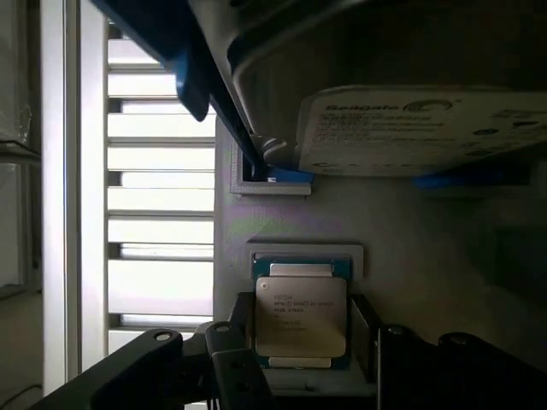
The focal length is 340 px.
Estimate the true distance between the cpu located at (301, 318) and the grey holder located at (304, 256). Reply in plain English.
Answer: The distance is about 3.0 cm.
Taking the silver hard drive located at (419, 127) as the closer one, how much farther is the grey holder located at (304, 256)? Reply in plain English.
Answer: The grey holder located at (304, 256) sits 8.9 cm further back.
Point (414, 301) is how far from the silver hard drive located at (419, 127)? Reply in plain English.
Answer: It comes to 12.3 cm.
How far do you reckon point (75, 182) is from point (91, 254)? Reply in plain English.
Answer: My estimate is 4.2 cm.
Give the depth of the cpu located at (301, 318) relative to the camera. Reply in plain English.
Answer: Somewhere near 14.6 cm.
